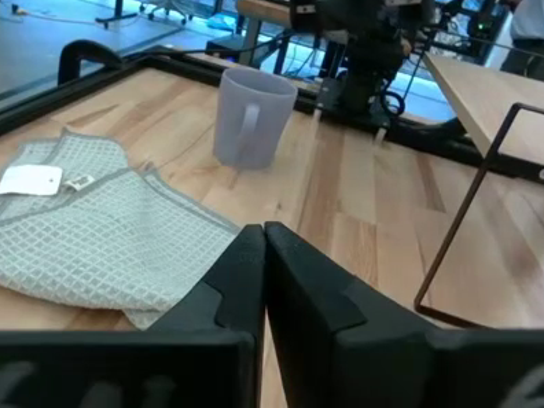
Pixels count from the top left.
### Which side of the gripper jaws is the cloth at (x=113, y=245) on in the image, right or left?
Left.

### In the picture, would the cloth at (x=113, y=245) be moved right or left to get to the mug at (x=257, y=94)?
Right.

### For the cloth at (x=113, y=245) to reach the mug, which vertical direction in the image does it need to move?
Up.

